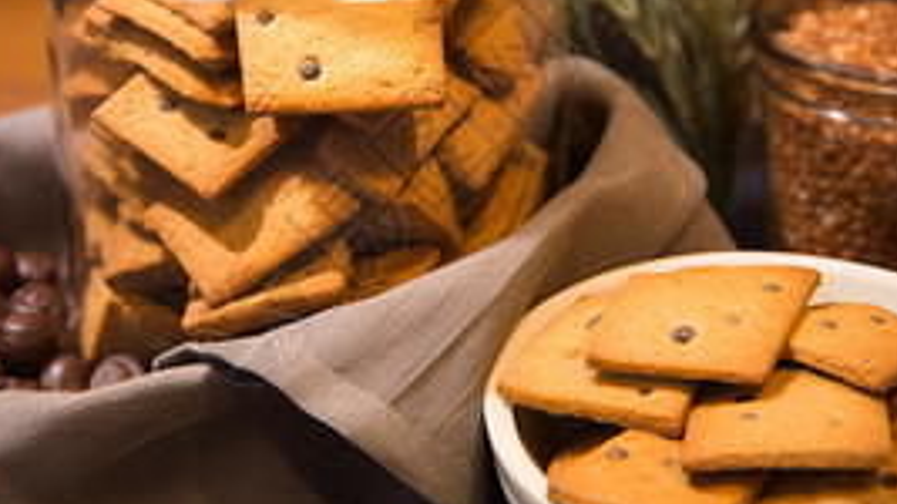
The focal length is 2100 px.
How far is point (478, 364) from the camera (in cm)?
50.3
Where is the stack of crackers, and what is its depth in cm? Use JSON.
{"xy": [774, 428], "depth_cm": 46.2}
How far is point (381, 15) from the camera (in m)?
0.51
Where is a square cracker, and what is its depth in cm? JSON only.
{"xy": [703, 320], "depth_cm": 48.9}
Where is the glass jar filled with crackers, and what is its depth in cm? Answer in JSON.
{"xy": [293, 52], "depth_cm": 50.4}
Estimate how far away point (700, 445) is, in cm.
46.1
